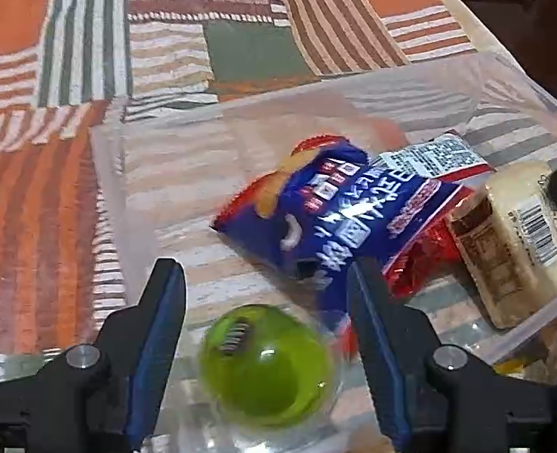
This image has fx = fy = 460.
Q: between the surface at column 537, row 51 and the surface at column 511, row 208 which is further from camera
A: The surface at column 537, row 51.
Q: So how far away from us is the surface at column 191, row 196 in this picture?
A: 26.7 cm.
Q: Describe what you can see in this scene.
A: A clear plastic container sits on a cloth patterned with stripes in orange, green and white. Inside it are a shiny round green object, a crinkled blue and red packet with white print, and a tan package with a barcode. Two dark gripper fingers reach in from the bottom of the view, on either side of the green object.
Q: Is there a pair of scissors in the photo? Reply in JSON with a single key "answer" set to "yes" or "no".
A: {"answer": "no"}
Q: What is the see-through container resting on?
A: a striped, patterned cloth
